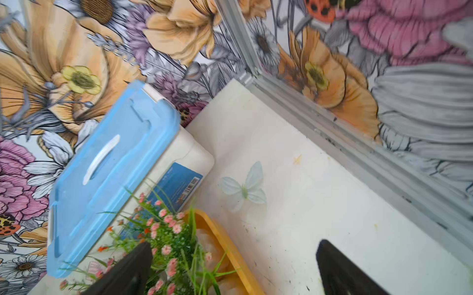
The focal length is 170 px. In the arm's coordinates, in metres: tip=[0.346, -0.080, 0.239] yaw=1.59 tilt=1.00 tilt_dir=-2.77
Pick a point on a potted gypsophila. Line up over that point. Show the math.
Potted gypsophila: at (184, 269)
Going straight down, the gripper lands at: (296, 242)
Gap right in the image: about -0.114 m
Gap up in the image: about -0.029 m
Image right, in the arm's axes = (cos(yaw), sin(yaw)) = (cos(1.59), sin(1.59)) = (-0.019, 1.000)
Image up, in the arm's axes = (-sin(yaw), cos(yaw)) = (-1.000, -0.019)
Move = gap right * image right + gap up * image up = -0.114 * (-0.019, 1.000) + (-0.029) * (-1.000, -0.019) = (0.031, -0.113) m
New position = tip + move = (0.346, -0.080) + (0.031, -0.113) = (0.377, -0.193) m
Length of the move = sqrt(0.031^2 + (-0.113)^2) = 0.117 m
Lined up already (within 0.02 m)? 0.117 >= 0.02, so no
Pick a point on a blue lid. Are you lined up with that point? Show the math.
Blue lid: at (137, 130)
Going straight down, the gripper lands at: (296, 242)
Gap right in the image: about -0.218 m
Gap up in the image: about 0.164 m
Image right, in the arm's axes = (cos(yaw), sin(yaw)) = (cos(1.59), sin(1.59)) = (-0.019, 1.000)
Image up, in the arm's axes = (-sin(yaw), cos(yaw)) = (-1.000, -0.019)
Move = gap right * image right + gap up * image up = -0.218 * (-0.019, 1.000) + 0.164 * (-1.000, -0.019) = (-0.160, -0.221) m
New position = tip + move = (0.346, -0.080) + (-0.160, -0.221) = (0.186, -0.301) m
Length of the move = sqrt((-0.160)^2 + (-0.221)^2) = 0.273 m
Lined up (within 0.02 m)? 0.273 >= 0.02, so no
